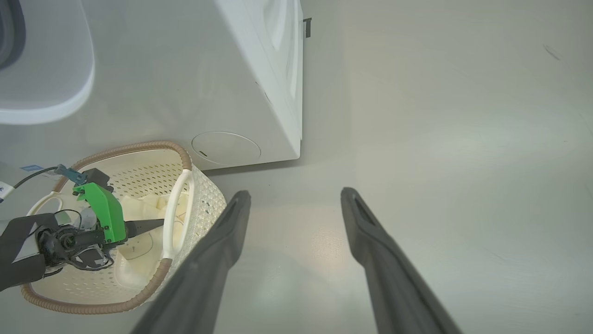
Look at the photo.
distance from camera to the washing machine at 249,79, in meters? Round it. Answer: Maybe 0.23 m.
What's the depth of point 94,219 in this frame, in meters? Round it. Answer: 0.29 m or so.
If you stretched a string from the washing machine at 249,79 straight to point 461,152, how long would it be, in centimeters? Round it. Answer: Best guess: 33 cm.
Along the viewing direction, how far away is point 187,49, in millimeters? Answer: 203 mm, roughly.
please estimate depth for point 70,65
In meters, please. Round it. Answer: Roughly 0.24 m from the viewpoint.
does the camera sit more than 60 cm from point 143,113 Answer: no
